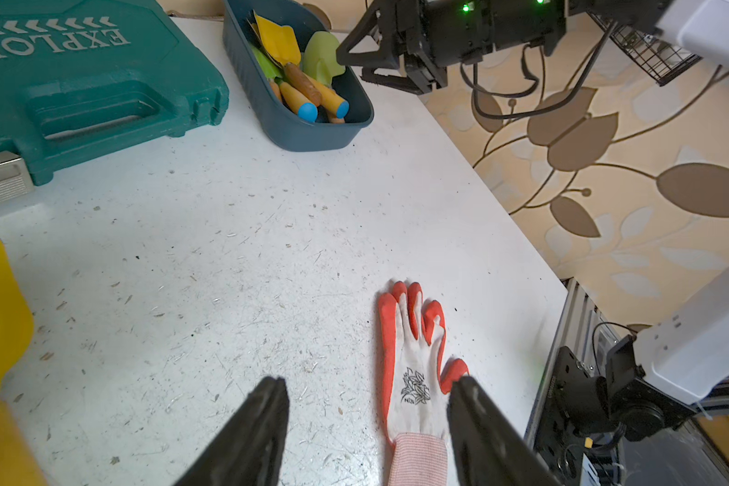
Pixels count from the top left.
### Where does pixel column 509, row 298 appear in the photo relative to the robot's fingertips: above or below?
In the photo, pixel column 509, row 298 is above the robot's fingertips.

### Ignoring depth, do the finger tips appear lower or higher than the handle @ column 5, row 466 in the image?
In the image, the finger tips appear higher than the handle @ column 5, row 466.

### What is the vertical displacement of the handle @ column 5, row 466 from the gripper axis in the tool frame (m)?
In the end effector frame, the vertical misalignment between the approach axis and the handle @ column 5, row 466 is 0.101m down.

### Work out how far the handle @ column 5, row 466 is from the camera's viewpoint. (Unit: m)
Looking through the camera, the handle @ column 5, row 466 is about 0.168m away.

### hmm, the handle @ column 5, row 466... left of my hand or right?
The side of the gripper that the handle @ column 5, row 466 is on is the left.

